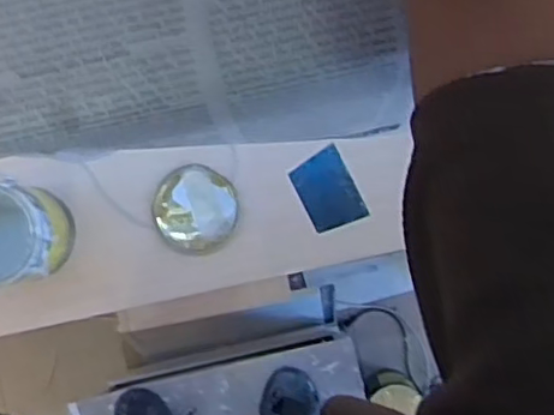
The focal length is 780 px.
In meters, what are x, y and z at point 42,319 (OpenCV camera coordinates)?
(-0.425, 0.204, 1.418)

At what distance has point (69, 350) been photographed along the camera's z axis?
2.07m

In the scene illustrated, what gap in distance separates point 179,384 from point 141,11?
130.3 cm

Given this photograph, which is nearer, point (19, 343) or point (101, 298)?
point (101, 298)

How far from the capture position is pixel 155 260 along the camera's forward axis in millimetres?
1361

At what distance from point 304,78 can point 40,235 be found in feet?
3.22

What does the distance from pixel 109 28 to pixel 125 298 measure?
1154mm

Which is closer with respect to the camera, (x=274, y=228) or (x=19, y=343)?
(x=274, y=228)

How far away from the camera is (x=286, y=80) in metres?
0.29

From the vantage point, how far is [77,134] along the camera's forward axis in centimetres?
29.0

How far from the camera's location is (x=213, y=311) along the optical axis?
1588 millimetres

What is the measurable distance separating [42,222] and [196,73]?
0.97 metres

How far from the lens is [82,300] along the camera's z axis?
4.605 ft

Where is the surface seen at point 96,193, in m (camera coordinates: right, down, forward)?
(-0.311, -0.024, 1.344)

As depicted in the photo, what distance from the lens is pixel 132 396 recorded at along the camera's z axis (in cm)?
152.5

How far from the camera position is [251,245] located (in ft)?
4.32

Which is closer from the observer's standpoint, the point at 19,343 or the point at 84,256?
the point at 84,256

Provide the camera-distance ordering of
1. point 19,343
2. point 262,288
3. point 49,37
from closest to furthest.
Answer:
1. point 49,37
2. point 262,288
3. point 19,343

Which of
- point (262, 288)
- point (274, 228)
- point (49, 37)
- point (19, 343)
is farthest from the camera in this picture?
point (19, 343)

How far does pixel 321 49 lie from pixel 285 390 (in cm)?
131.7

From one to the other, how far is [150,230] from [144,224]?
0.048 feet

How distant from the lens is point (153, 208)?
133.6 centimetres

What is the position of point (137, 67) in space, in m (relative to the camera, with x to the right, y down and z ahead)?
(-0.050, -0.050, 0.279)
